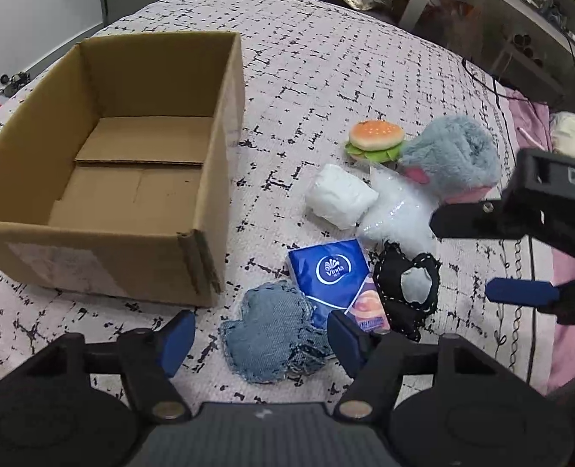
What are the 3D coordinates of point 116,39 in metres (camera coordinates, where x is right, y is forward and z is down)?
(-0.144, 0.209, -0.170)

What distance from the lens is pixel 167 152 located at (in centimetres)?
25.8

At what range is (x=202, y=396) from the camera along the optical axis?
0.529 ft

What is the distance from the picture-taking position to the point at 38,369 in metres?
0.062

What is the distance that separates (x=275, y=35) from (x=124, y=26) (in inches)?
9.70

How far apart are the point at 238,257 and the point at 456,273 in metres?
0.178

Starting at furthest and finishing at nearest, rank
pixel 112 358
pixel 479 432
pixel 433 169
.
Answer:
pixel 433 169 > pixel 112 358 > pixel 479 432

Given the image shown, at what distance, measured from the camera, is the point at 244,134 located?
0.945 ft

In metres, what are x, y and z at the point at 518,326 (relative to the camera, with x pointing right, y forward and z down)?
(0.222, 0.235, 0.086)

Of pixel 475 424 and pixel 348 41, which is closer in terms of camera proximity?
pixel 475 424

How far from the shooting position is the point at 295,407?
6.0 centimetres

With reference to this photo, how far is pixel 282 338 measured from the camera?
0.570ft

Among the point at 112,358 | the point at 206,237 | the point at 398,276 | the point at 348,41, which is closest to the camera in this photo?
the point at 112,358

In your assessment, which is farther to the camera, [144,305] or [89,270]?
[144,305]

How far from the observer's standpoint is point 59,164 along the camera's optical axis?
212mm

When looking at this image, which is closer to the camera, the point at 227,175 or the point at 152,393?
the point at 152,393

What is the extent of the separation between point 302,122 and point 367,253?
0.504ft

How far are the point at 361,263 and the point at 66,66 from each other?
0.284 metres

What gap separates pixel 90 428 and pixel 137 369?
0.086 ft

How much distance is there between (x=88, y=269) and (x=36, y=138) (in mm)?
130

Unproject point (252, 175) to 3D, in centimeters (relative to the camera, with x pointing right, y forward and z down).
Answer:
(-2.8, 26.1, -4.9)

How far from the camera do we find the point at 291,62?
37.4cm

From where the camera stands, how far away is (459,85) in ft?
1.435
